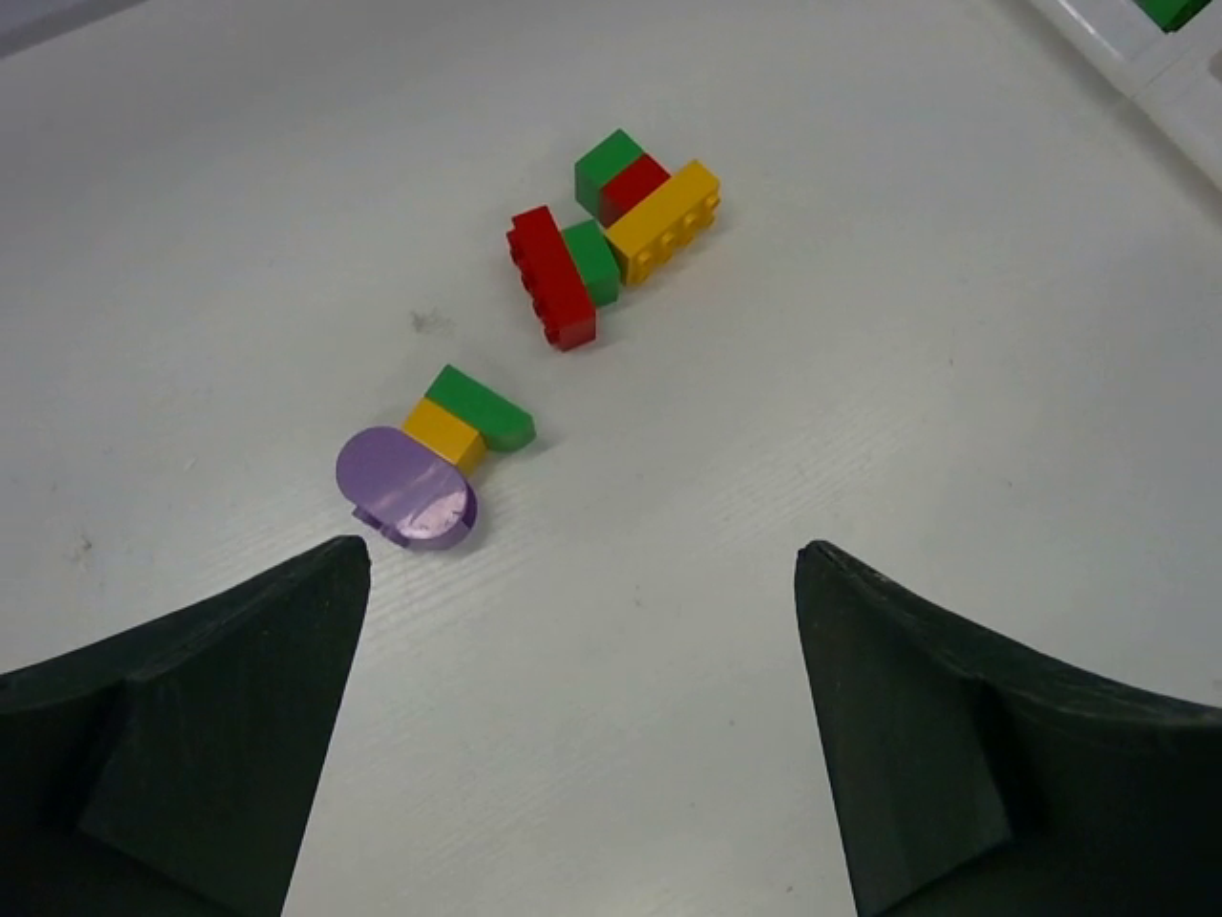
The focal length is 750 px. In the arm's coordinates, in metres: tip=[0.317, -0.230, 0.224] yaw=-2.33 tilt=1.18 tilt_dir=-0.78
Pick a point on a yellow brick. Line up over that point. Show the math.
Yellow brick: at (676, 211)
Where the gripper would land: (569, 634)
Gap right in the picture: about 0.048 m
Gap up in the picture: about 0.200 m
Picture right, in the arm's axes = (cos(yaw), sin(yaw)) = (cos(-2.33), sin(-2.33)) = (-0.688, -0.725)
Picture up, in the arm's axes = (-sin(yaw), cos(yaw)) = (0.725, -0.688)
Move = gap right * picture right + gap up * picture up = 0.048 * (-0.688, -0.725) + 0.200 * (0.725, -0.688) = (0.112, -0.172) m
Target = tip + move = (0.317, -0.230) + (0.112, -0.172) = (0.429, -0.402) m
Length of the move = sqrt(0.112^2 + (-0.172)^2) = 0.205 m
Lined up already (within 0.02 m)? 0.205 >= 0.02, so no
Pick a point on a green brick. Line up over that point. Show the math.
Green brick: at (592, 256)
Where the gripper would land: (569, 634)
Gap right in the picture: about 0.007 m
Gap up in the picture: about 0.175 m
Picture right, in the arm's axes = (cos(yaw), sin(yaw)) = (cos(-2.33), sin(-2.33)) = (-0.688, -0.725)
Picture up, in the arm's axes = (-sin(yaw), cos(yaw)) = (0.725, -0.688)
Move = gap right * picture right + gap up * picture up = 0.007 * (-0.688, -0.725) + 0.175 * (0.725, -0.688) = (0.122, -0.125) m
Target = tip + move = (0.317, -0.230) + (0.122, -0.125) = (0.439, -0.355) m
Length of the move = sqrt(0.122^2 + (-0.125)^2) = 0.175 m
Lined up already (within 0.02 m)? 0.175 >= 0.02, so no
